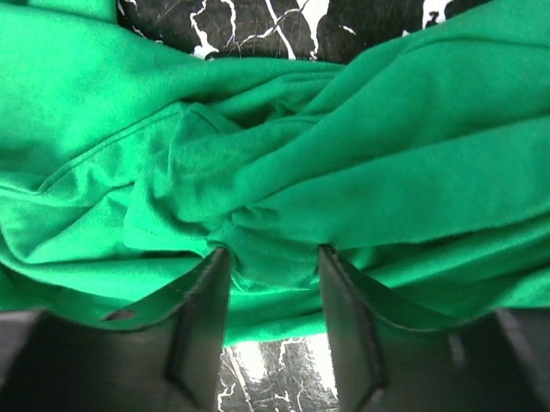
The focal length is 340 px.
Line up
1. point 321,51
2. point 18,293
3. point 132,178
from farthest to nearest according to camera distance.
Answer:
point 18,293 → point 132,178 → point 321,51

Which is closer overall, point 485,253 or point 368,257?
point 485,253

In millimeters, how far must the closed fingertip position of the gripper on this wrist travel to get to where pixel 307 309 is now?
41

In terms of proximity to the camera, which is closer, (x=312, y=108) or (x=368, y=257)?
(x=312, y=108)

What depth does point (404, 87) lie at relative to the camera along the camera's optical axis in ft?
0.319

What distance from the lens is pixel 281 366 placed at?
8.46 inches

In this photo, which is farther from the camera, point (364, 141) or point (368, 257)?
point (368, 257)

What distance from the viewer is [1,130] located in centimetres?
15.2

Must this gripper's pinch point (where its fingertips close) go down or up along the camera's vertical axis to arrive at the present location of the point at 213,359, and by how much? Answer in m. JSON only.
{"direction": "down", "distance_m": 0.030}

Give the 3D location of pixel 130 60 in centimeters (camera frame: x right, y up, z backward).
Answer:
(-5.5, 5.5, -12.3)

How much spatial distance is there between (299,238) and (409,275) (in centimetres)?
4.7

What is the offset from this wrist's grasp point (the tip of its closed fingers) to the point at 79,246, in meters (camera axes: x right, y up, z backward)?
(-0.095, 0.001, -0.013)

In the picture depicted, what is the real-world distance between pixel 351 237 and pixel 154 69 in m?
0.094

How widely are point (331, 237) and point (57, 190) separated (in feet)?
0.406

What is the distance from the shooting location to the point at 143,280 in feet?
0.553

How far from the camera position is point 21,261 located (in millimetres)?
169

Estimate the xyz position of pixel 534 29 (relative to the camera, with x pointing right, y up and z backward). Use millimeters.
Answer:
(70, 49, -91)

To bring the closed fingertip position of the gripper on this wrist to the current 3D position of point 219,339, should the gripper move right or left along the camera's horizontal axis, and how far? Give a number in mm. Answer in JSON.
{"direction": "left", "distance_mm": 19}

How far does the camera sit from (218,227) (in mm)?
139

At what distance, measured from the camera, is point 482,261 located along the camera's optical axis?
122mm

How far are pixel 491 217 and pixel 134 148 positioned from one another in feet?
0.447

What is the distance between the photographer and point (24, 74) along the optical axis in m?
0.140

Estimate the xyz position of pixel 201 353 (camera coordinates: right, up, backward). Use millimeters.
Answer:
(-21, -40, -92)

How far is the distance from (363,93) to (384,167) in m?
0.024

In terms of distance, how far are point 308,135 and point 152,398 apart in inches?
3.24

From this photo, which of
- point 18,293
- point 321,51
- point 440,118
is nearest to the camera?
point 440,118

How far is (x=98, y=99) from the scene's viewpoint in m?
0.130
